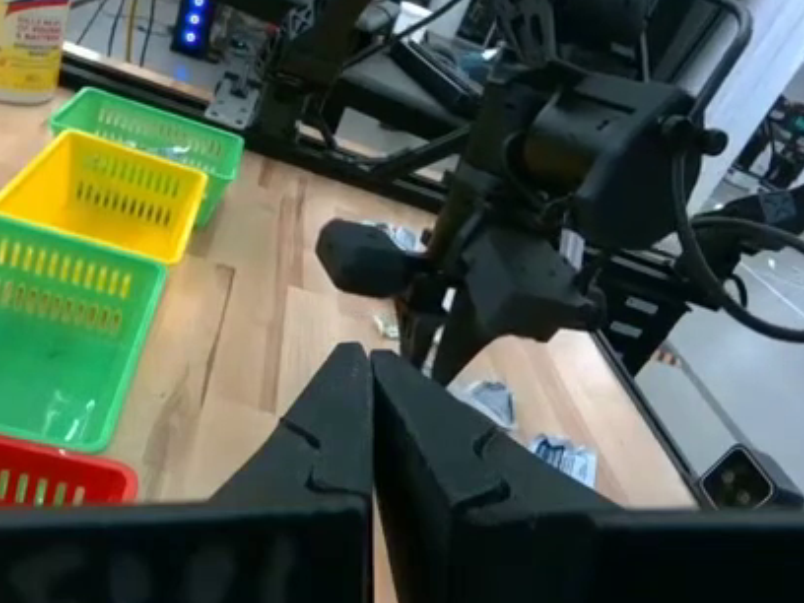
Horizontally, the yellow bin seen at 99,190 is offset from the gripper to the left.
The along-axis distance from the fingertips to the yellow bin seen at 99,190 works out to 39.4 centimetres.
